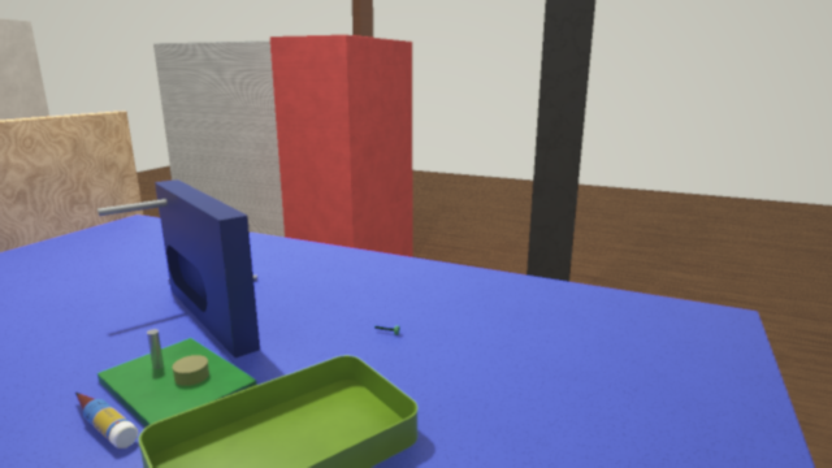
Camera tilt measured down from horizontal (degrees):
17
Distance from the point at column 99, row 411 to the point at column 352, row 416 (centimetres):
19
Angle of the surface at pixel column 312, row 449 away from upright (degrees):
90
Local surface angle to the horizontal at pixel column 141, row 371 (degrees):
0
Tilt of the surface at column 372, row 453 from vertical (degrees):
0
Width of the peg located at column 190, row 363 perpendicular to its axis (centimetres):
3
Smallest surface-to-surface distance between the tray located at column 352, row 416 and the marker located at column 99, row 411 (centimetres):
2
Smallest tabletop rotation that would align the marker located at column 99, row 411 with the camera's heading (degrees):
52
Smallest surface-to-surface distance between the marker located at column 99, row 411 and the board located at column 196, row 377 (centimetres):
1
